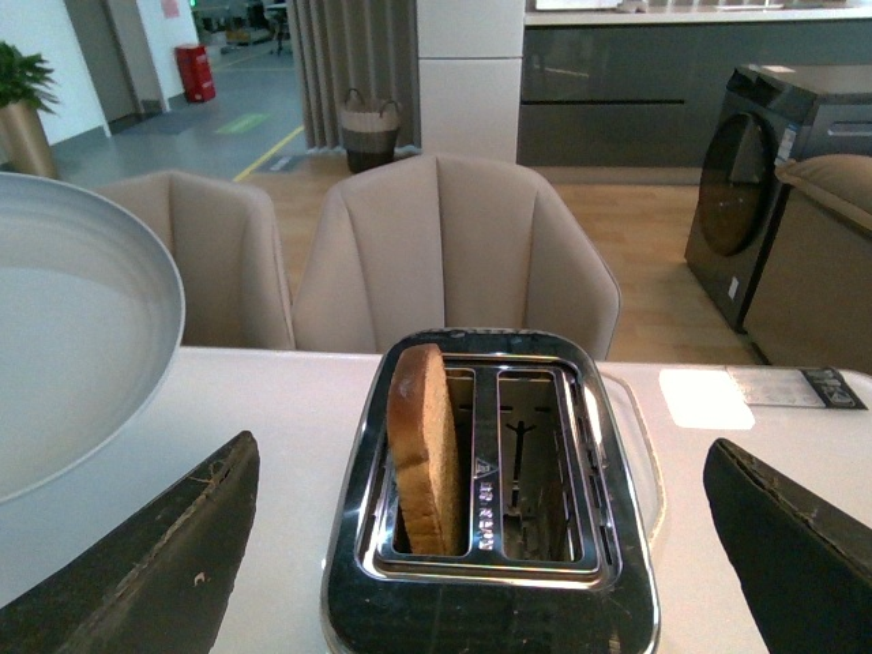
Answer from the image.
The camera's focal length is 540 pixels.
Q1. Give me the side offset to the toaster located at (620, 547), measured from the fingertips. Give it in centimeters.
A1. Should be 8 cm right.

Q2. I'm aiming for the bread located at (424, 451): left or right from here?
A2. Looks like left.

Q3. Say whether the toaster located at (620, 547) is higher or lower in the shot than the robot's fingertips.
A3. The toaster located at (620, 547) is lower in the shot.

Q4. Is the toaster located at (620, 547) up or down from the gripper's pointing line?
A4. Shift down.

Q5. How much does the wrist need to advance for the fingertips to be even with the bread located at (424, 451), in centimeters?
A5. It's 13 cm.

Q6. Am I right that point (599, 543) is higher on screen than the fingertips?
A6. No.

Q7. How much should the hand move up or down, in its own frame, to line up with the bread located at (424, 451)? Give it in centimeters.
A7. Move the gripper 12 cm down.

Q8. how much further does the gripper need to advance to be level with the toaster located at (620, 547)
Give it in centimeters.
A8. Around 9 cm to go.

